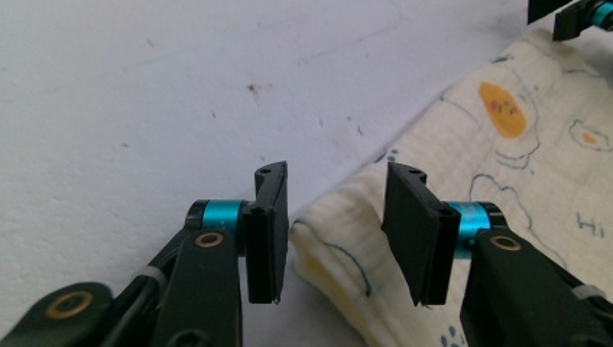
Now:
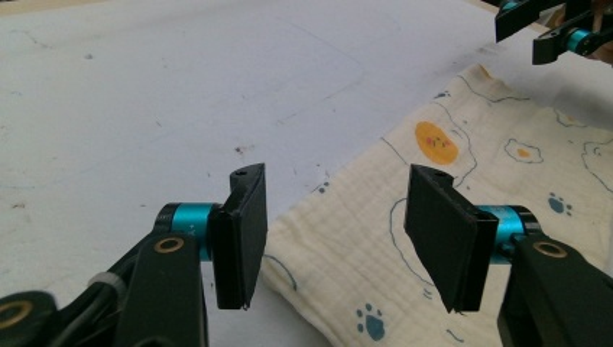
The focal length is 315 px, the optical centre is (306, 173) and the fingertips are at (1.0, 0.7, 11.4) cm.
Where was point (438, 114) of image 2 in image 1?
[504, 75]
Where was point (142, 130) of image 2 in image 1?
[129, 49]
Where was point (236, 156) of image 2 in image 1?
[249, 96]
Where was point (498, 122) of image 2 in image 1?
[567, 96]
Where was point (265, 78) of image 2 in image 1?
[286, 7]
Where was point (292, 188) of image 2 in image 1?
[318, 143]
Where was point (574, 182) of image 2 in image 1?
out of view
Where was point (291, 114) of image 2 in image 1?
[317, 54]
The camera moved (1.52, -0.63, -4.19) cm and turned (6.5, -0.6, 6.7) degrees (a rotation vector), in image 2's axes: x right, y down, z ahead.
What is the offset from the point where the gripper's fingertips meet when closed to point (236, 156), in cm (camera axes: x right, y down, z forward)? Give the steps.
In image 1: (249, 96)
Lens distortion: small
Without the rotation = (249, 96) rotated by (-6.5, 0.6, -6.7) degrees = (247, 140)
Disparity in y = 140 − 156 = -16 px
Pixels from centre = 140 − 173 = -33 px
Depth = (focal length × move down − pixels from centre × move ahead) / disparity = (315 × (-0.63) − (-33) × (-4.19)) / (-16) = (-198.45 − 138.27) / (-16) = -336.72 / (-16) = 21.0 cm
Right of the camera = (x − centre x) × depth / focal length = (236 − 306) × 21.0 / 315 = -4.7 cm
Down from the camera = (y − centre y) × depth / focal length = (156 − 173) × 21.0 / 315 = -1.1 cm
Offset = (right, down, depth) − fingertips = (-4.7, -1.1, 21.0) − (1.0, 0.7, 11.4) = (-5.7, -1.8, 9.6) cm
Between the fingers? no
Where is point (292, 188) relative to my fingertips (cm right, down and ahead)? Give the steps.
In image 1: (318, 143)
Lens distortion: small
Without the rotation = (318, 143) rotated by (-6.5, 0.6, -6.7) degrees = (320, 177)
Disparity in x = 320 − 292 = 28 px
Pixels from centre = 320 − 306 = 14 px
Depth = (focal length × move right − pixels from centre × move ahead) / disparity = (315 × 1.52 − 14 × (-4.19)) / 28 = (478.8 − (-58.66)) / 28 = 537.46 / 28 = 19.2 cm
Right of the camera = (x − centre x) × depth / focal length = (292 − 306) × 19.2 / 315 = -0.9 cm
Down from the camera = (y − centre y) × depth / focal length = (188 − 173) × 19.2 / 315 = 0.9 cm
Offset = (right, down, depth) − fingertips = (-0.9, 0.9, 19.2) − (1.0, 0.7, 11.4) = (-1.9, 0.2, 7.8) cm
Between the fingers? no
